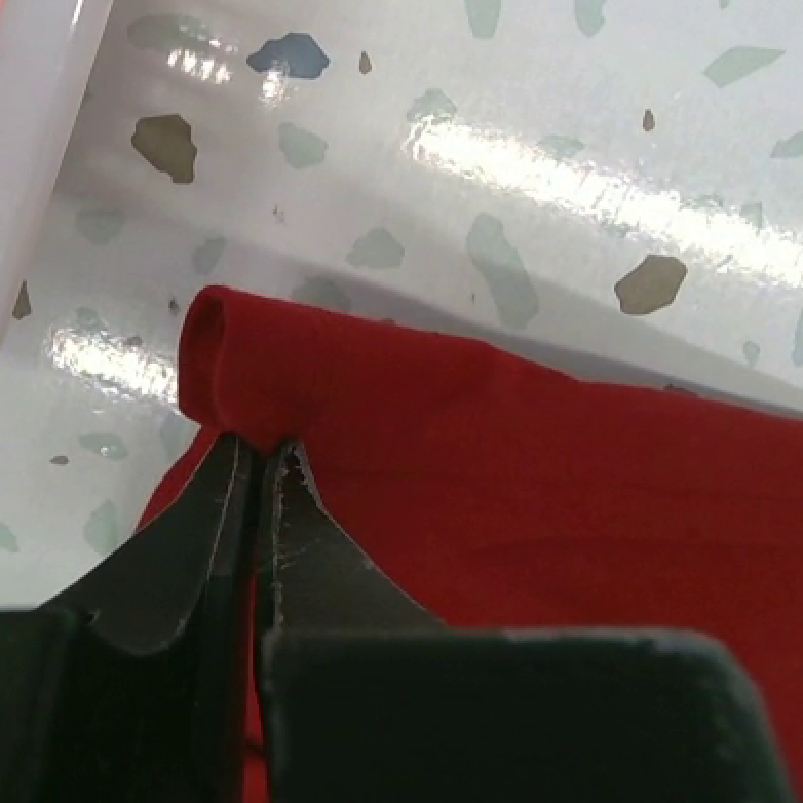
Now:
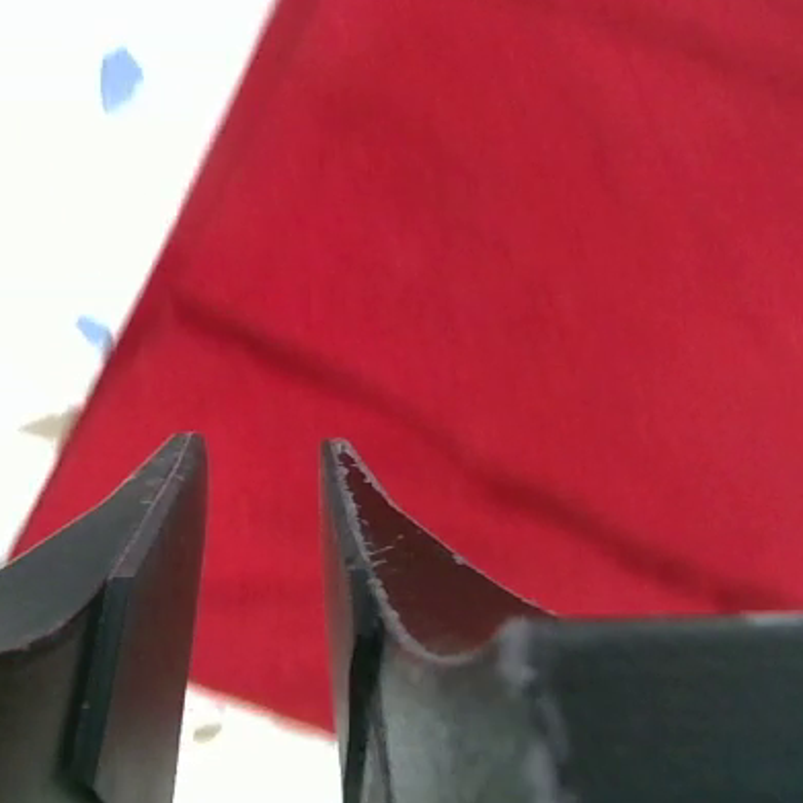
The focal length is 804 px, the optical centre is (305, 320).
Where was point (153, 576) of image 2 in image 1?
on the gripper
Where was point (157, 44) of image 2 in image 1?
hidden
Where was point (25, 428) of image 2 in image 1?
out of view
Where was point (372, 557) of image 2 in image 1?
on the gripper
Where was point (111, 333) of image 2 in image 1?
out of view
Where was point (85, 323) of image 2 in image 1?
out of view
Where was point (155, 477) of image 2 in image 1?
on the gripper
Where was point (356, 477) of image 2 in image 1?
on the gripper
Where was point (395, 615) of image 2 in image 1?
on the gripper
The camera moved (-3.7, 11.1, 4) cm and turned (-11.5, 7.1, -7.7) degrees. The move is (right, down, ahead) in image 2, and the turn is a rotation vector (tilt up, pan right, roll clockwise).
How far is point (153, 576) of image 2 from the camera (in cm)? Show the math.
Same point in image 1: it moves with the camera, so can't triangulate
Depth by eye ≈ 9.2 cm
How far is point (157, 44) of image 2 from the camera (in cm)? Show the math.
Same point in image 1: hidden, so can't triangulate
Depth by eye ≈ 20.6 cm
